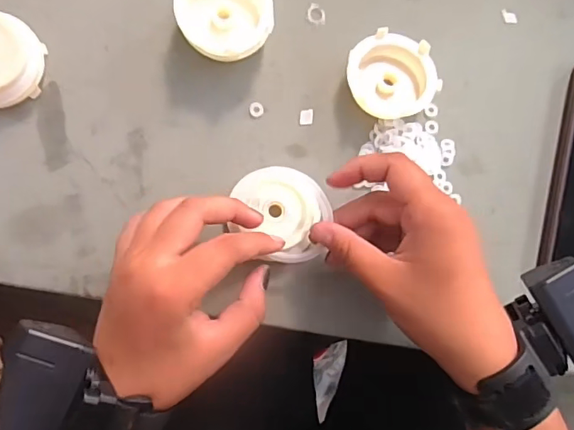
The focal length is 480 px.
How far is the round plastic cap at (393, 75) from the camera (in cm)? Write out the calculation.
Opposite edges: (346, 81), (441, 81)
Real span ≈ 6.4 cm
Span in the image = 441 - 346 = 95 px
Distance = focal length · real span / span in the image = 480 · 6.4 / 95 = 32.3 cm
